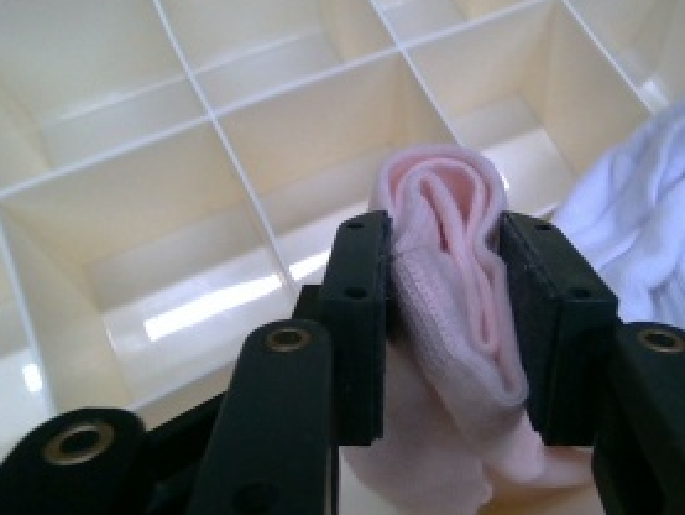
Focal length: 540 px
Operator: What depth does the camera see the spot at pixel [340, 199] at?
Robot: around 19.0 cm
Operator: what is distance of the spot at pixel [147, 238] to the camera
Robot: around 18.4 cm
Operator: Figure out whether the spot at pixel [80, 23] or the spot at pixel [616, 285] is nearer the camera.
Robot: the spot at pixel [616, 285]
Operator: Which is the more distant of the spot at pixel [634, 120] and the spot at pixel [77, 18]?
Robot: the spot at pixel [77, 18]
Operator: From this vantage point, how far off is the spot at pixel [21, 414]?
Robot: around 16.8 cm
